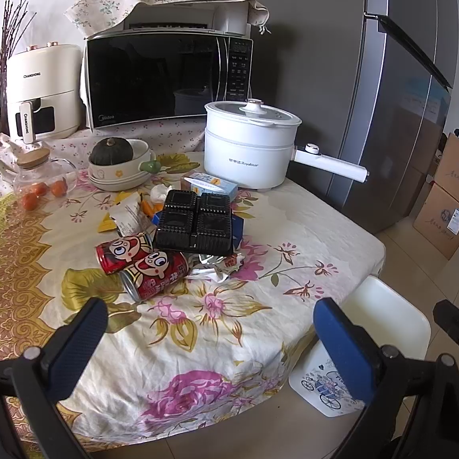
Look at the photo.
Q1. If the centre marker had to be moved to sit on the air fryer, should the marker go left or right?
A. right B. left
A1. B. left

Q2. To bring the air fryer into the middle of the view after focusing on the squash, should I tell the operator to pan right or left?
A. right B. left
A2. B. left

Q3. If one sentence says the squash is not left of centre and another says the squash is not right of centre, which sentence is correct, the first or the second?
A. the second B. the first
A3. A. the second

